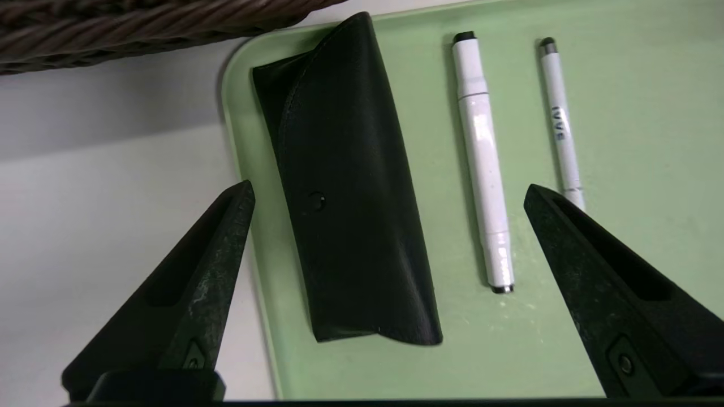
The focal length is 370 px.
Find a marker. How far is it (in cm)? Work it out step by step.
Location: (481, 157)
Opposite edges: (463, 32), (504, 292)
Size in pixels = sqrt((504 - 463)**2 + (292 - 32)**2) = 263 px
Real size ~ 15.2 cm
Depth = focal length * real size / size in pixels = 370 * 15.2 / 263 = 21.4 cm
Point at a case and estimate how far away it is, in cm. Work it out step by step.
Location: (345, 186)
Opposite edges: (313, 48), (381, 335)
Size in pixels = sqrt((381 - 313)**2 + (335 - 48)**2) = 295 px
Real size ~ 14.7 cm
Depth = focal length * real size / size in pixels = 370 * 14.7 / 295 = 18.4 cm
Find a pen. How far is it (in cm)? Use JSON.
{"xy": [559, 119], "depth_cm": 21.7}
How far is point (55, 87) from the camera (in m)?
0.213
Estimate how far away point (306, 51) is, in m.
0.206
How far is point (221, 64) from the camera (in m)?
0.216
